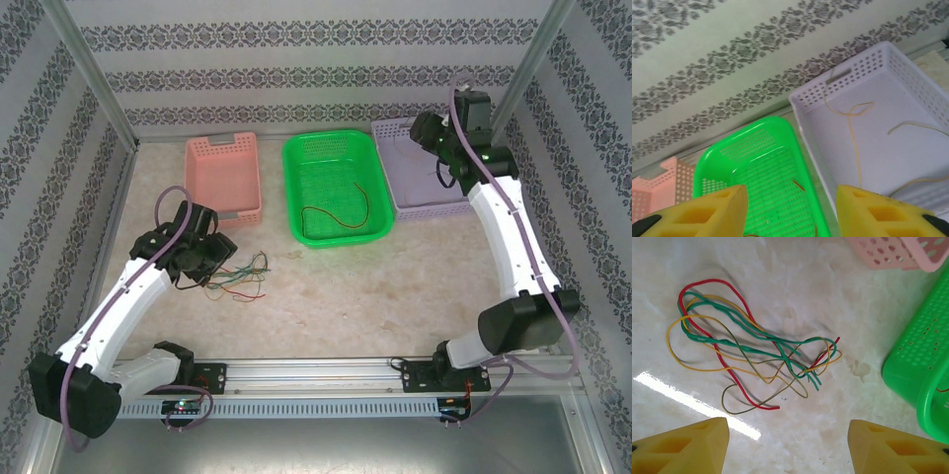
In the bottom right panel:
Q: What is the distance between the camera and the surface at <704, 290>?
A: Around 18.9 centimeters.
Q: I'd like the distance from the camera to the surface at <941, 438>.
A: Around 24.7 centimeters.
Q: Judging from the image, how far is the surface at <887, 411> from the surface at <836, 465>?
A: Around 13.1 centimeters.
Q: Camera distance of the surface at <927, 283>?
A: Around 30.3 centimeters.
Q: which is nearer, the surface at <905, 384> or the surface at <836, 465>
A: The surface at <905, 384>.
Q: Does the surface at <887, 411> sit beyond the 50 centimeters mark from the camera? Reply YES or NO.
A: NO.
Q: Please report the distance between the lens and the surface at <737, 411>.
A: Around 23.6 centimeters.
